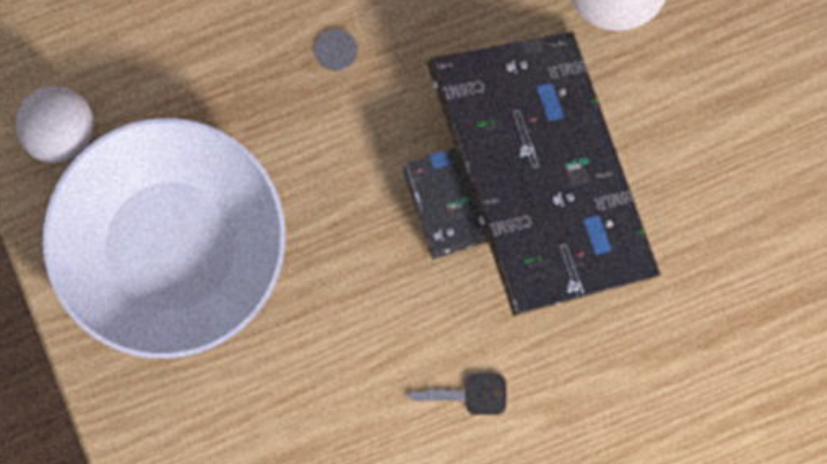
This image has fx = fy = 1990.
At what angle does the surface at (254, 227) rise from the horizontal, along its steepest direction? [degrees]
42
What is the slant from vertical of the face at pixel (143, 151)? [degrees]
44
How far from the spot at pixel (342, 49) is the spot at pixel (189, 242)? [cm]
13.0
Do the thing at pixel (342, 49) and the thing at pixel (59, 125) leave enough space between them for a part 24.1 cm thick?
Nope
